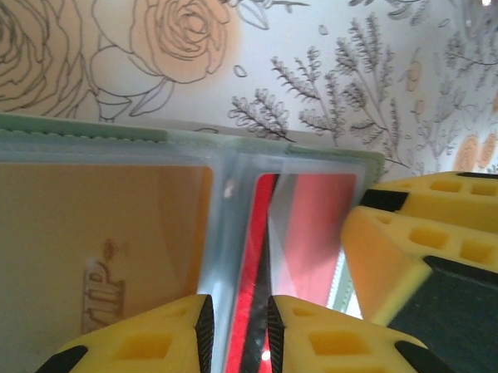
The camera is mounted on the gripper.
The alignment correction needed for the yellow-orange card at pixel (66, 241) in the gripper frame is 0.036 meters left and 0.034 meters up.
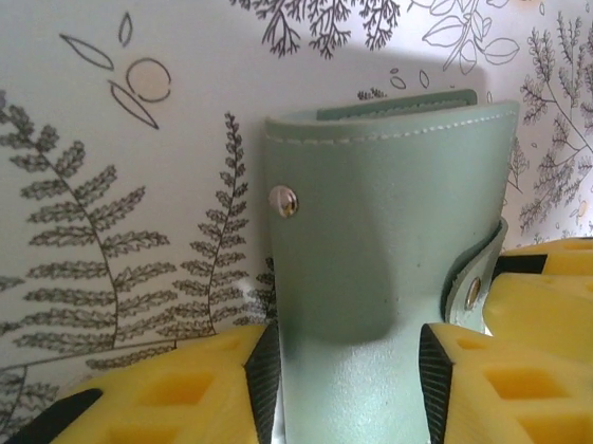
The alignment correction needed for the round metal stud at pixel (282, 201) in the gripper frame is 0.014 meters left and 0.034 meters up.
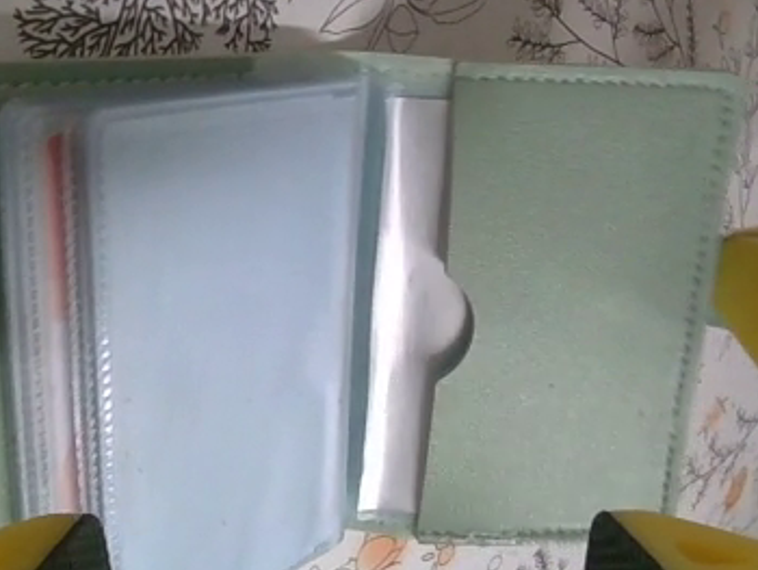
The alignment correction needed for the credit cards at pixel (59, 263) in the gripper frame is 0.040 meters left and 0.017 meters up.
